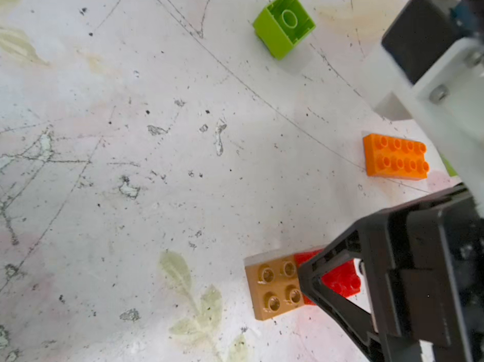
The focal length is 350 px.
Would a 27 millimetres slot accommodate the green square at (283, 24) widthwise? no
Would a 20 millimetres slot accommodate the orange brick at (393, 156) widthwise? no
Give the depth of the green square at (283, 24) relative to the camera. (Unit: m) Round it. Maybe 0.24 metres.
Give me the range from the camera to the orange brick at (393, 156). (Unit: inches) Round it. Approximately 12 inches.
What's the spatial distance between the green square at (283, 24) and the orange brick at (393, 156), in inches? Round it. Approximately 5 inches.
